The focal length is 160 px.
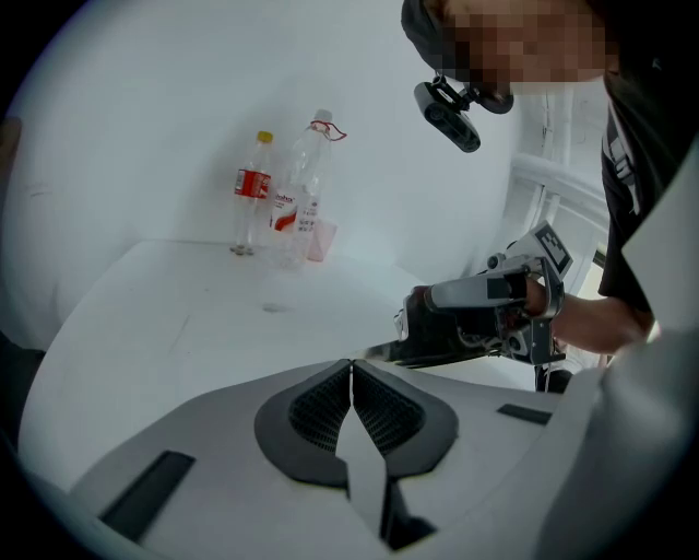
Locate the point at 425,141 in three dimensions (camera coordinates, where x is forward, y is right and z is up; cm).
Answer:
(40.3, 23.6, 43.2)

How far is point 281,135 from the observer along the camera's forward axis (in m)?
0.241

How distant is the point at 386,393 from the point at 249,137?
412mm

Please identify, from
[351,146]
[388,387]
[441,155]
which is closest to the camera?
[388,387]

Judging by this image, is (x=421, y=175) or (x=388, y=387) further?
(x=421, y=175)

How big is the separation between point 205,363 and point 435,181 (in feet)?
2.551

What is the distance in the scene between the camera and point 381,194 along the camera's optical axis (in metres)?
0.456

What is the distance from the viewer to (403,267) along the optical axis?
2.352 ft

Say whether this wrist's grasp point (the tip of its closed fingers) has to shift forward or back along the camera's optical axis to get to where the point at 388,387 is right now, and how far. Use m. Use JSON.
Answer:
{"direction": "back", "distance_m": 0.039}

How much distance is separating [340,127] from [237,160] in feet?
0.769

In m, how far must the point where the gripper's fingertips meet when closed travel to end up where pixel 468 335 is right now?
0.123

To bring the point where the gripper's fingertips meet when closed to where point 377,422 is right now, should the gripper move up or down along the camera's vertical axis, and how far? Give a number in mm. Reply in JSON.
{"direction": "down", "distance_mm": 30}

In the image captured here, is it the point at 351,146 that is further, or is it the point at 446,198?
the point at 446,198

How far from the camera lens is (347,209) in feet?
1.446

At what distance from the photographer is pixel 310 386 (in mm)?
67

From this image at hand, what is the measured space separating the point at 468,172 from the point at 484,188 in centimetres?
22.7

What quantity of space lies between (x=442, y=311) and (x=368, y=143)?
438mm

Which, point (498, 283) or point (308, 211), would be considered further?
point (308, 211)

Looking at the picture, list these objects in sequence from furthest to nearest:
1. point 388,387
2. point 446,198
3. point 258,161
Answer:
point 446,198
point 258,161
point 388,387

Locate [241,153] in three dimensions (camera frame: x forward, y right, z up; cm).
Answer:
(23.4, -20.5, 23.7)

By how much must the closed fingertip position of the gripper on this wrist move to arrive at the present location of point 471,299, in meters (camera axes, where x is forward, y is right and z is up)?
(0.019, 0.101, 0.035)

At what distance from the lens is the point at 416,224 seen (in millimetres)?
619

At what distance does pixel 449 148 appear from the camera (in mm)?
452

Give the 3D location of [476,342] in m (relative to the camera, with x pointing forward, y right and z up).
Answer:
(0.142, 0.133, -0.067)

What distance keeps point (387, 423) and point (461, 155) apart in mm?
827

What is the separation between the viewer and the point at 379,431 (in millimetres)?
74

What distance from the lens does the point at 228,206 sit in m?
0.279
